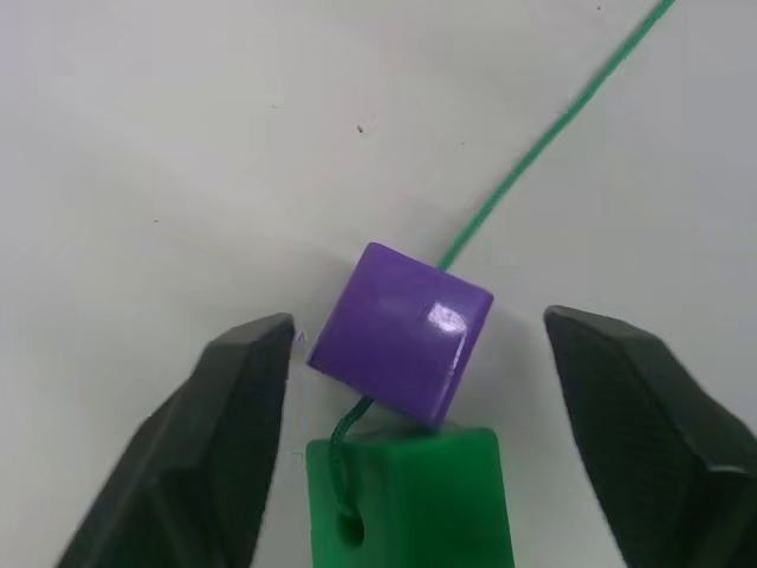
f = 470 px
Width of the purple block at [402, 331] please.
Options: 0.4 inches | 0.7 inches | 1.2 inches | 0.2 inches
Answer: 1.2 inches
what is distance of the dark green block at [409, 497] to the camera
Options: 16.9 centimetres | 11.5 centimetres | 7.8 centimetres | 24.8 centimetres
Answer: 7.8 centimetres
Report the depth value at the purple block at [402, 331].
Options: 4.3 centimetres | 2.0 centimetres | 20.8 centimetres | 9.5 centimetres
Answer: 9.5 centimetres
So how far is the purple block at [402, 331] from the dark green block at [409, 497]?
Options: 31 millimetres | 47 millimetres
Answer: 31 millimetres
